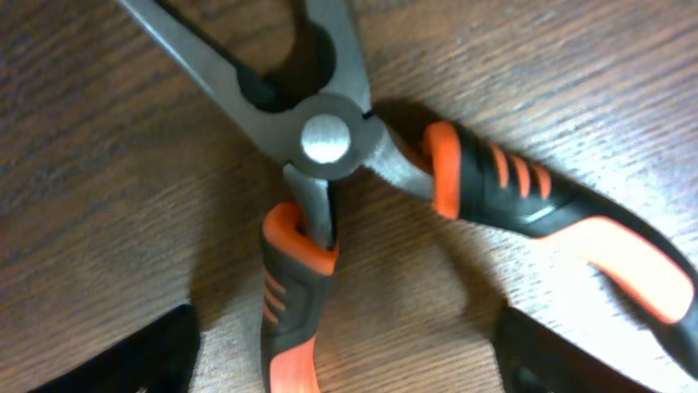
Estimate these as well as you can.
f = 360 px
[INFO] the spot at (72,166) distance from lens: 8.5 cm
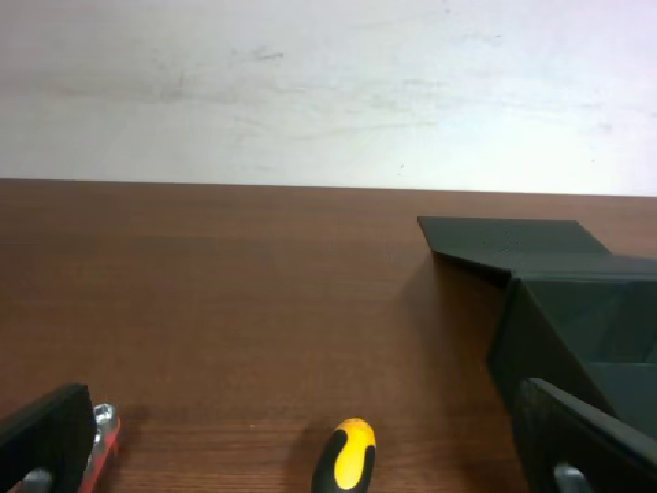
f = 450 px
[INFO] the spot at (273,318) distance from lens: 38.0 cm
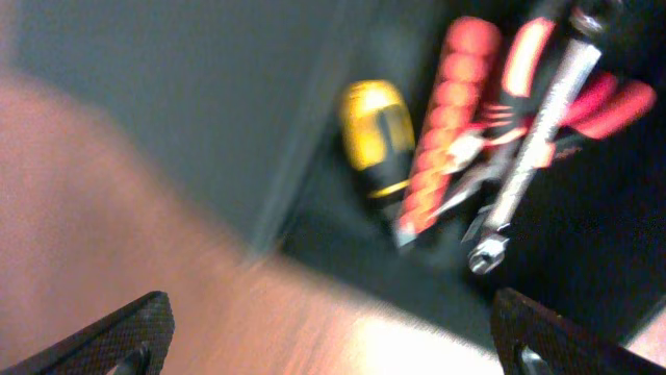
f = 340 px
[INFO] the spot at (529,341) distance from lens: 7.8 cm
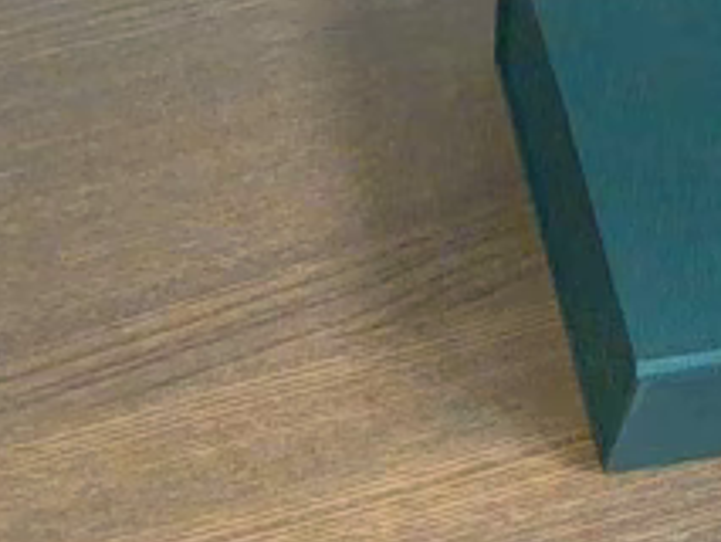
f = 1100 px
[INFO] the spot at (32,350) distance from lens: 41.2 cm
